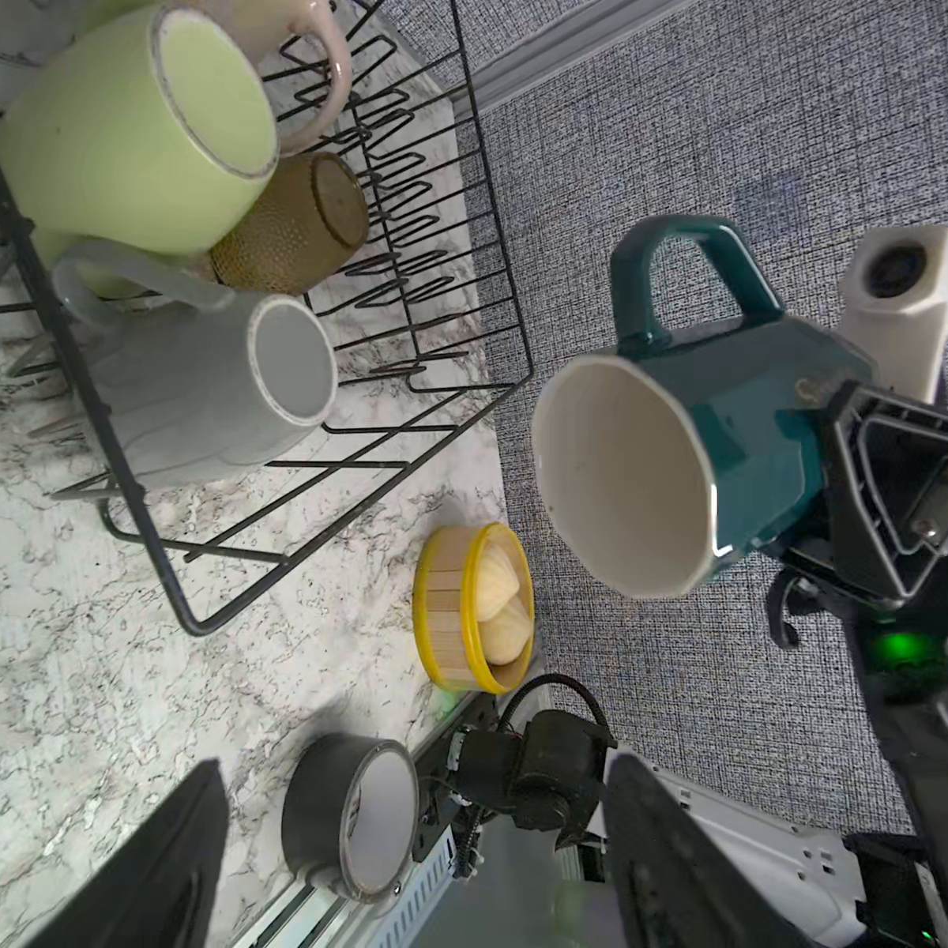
[INFO] the amber tumbler near (303, 228) forward offset from the fingertips along the approach axis (metres): 0.260
[INFO] L/R of the amber tumbler near (303, 228) w.r.t. gripper: left
[INFO] the pale green mug near (134, 143) depth along approach from the gripper tips (metres): 0.163
[INFO] the pale green mug near (134, 143) side relative to gripper (left/right): left
